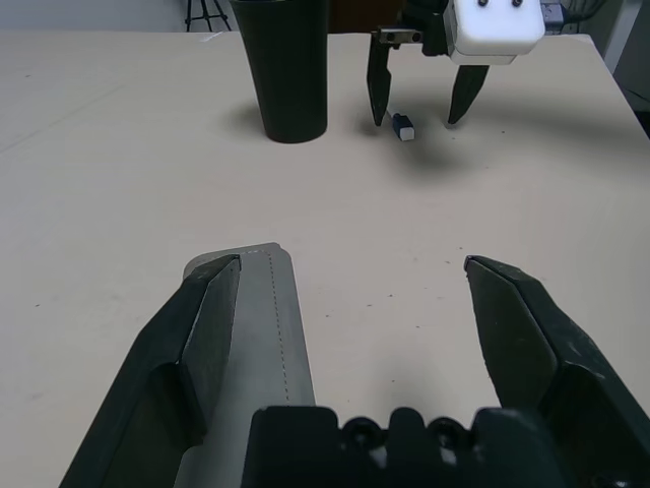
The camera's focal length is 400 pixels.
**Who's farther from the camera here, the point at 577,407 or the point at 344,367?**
The point at 344,367

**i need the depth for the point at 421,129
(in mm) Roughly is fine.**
Approx. 364 mm

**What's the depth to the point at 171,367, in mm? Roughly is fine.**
Approx. 76 mm

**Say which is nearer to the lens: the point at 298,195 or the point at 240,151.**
The point at 298,195

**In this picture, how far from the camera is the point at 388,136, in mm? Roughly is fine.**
Approx. 359 mm

